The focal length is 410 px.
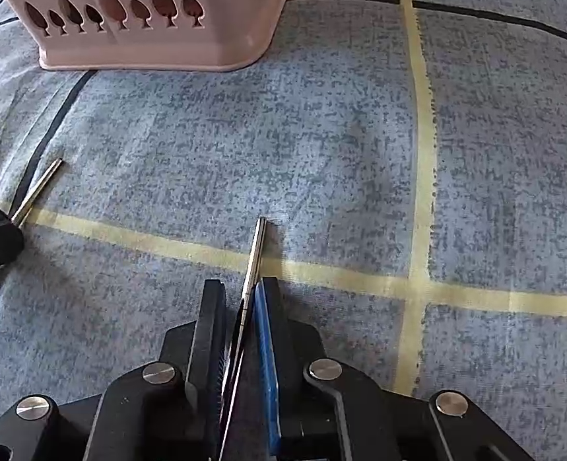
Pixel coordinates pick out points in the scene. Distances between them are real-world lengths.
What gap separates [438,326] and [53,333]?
0.431ft

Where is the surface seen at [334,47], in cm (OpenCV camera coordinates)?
(2.6, -8.4, 17.4)

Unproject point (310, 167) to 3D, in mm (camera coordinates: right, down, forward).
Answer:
(10, -23, 146)

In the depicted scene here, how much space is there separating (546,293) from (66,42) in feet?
0.83

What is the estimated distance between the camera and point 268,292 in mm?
115

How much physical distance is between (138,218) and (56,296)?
4.4 cm

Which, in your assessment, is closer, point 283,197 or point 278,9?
point 283,197

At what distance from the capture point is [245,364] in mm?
119

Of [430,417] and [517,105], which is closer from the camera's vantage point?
[430,417]

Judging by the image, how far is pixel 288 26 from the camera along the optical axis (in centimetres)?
18.6

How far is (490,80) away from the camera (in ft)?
0.52

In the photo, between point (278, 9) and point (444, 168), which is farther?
point (278, 9)

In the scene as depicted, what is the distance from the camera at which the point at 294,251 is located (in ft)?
0.44

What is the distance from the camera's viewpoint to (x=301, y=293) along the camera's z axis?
12.7 cm

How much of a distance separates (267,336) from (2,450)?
0.07 metres

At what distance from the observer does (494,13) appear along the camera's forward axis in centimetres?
17.8

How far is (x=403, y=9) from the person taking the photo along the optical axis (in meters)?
0.18

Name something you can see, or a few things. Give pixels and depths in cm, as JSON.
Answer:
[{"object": "pink chopstick basket", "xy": [140, 12], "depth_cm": 16.1}, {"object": "tablecloth", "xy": [503, 144], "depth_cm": 14.1}]
